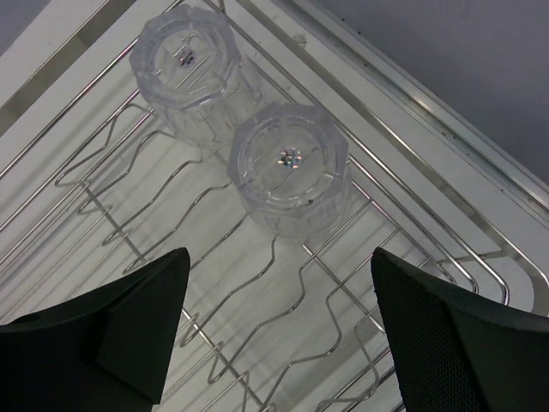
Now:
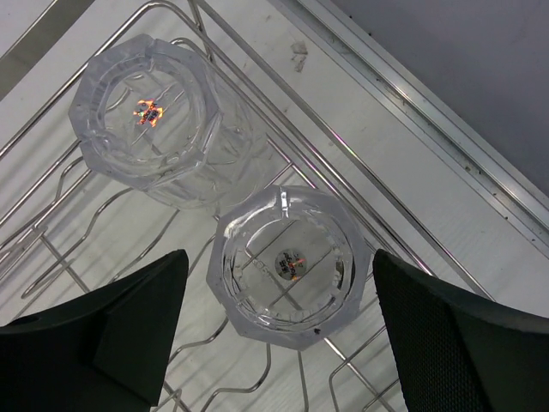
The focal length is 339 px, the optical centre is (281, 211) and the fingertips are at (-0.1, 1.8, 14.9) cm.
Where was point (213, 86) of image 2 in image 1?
[233, 38]
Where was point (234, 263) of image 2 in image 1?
[247, 158]
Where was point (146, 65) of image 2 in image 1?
[185, 27]
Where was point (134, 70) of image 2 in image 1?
[176, 30]
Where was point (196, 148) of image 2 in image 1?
[219, 78]
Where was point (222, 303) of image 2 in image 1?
[238, 188]
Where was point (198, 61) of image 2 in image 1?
[223, 21]
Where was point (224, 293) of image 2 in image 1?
[240, 180]
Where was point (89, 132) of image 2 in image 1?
[143, 71]
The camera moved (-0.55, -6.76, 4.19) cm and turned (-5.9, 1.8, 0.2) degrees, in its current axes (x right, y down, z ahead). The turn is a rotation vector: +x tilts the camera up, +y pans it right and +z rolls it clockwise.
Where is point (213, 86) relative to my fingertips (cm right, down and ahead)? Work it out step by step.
Match in image 1: (233, 38)
Lens distortion: small
With the camera's turn undone = (233, 38) rotated by (5.9, -1.8, -0.2) degrees = (218, -9)
Shift in y = -9 - 86 = -95 px
Pixels from centre = -9 - 211 = -220 px
Depth = (focal length * move down - pixels from centre * move ahead) / shift = (339 * (-6.76) - (-220) * 4.19) / (-95) = (-2291.64 - (-921.8)) / (-95) = -1369.84 / (-95) = 14.4 cm
Right of the camera = (x - centre x) * depth / focal length = (213 - 281) * 14.4 / 339 = -2.9 cm
Down from the camera = (y - centre y) * depth / focal length = (86 - 211) * 14.4 / 339 = -5.3 cm
From the fingertips = (right, down, depth) - fingertips = (-2.9, -5.3, 14.4) - (-0.1, 1.8, 14.9) = (-2.8, -7.1, -0.5) cm
Between the fingers? no
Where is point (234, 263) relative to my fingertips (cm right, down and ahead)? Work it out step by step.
Match in image 1: (247, 158)
Lens distortion: small
With the camera's turn undone = (247, 158) rotated by (5.9, -1.8, -0.2) degrees = (235, 121)
Shift in y = 121 - 263 = -142 px
Pixels from centre = 121 - 211 = -90 px
Depth = (focal length * move down - pixels from centre * move ahead) / shift = (339 * (-6.76) - (-90) * 4.19) / (-142) = (-2291.64 - (-377.1)) / (-142) = -1914.54 / (-142) = 13.5 cm
Right of the camera = (x - centre x) * depth / focal length = (234 - 281) * 13.5 / 339 = -1.9 cm
Down from the camera = (y - centre y) * depth / focal length = (263 - 211) * 13.5 / 339 = 2.1 cm
From the fingertips = (right, down, depth) - fingertips = (-1.9, 2.1, 13.5) - (-0.1, 1.8, 14.9) = (-1.8, 0.3, -1.4) cm
Between the fingers? yes
